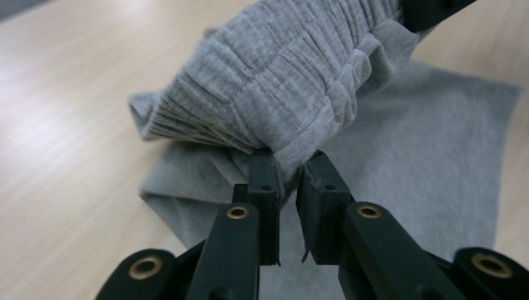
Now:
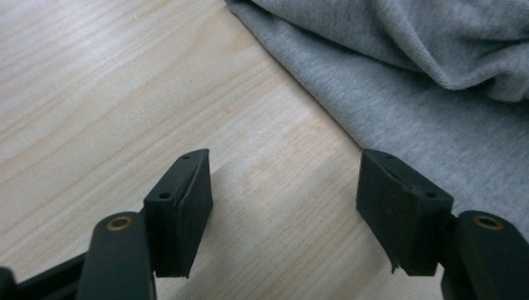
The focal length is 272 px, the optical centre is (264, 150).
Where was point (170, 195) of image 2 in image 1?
on the gripper
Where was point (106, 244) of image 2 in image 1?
on the gripper
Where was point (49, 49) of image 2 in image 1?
out of view
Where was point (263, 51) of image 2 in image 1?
[174, 236]
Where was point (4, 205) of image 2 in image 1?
out of view
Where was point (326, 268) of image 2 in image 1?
out of view
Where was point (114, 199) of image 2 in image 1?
out of view
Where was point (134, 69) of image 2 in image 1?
[62, 281]
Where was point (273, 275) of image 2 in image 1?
out of view
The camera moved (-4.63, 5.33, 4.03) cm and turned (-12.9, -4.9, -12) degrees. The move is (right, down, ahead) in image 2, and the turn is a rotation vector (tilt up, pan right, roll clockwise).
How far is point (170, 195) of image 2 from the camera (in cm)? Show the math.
In image 1: it moves with the camera, so can't triangulate
Estimated depth ~ 6.7 cm
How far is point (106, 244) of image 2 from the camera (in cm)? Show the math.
In image 1: it moves with the camera, so can't triangulate
Estimated depth ~ 5.6 cm
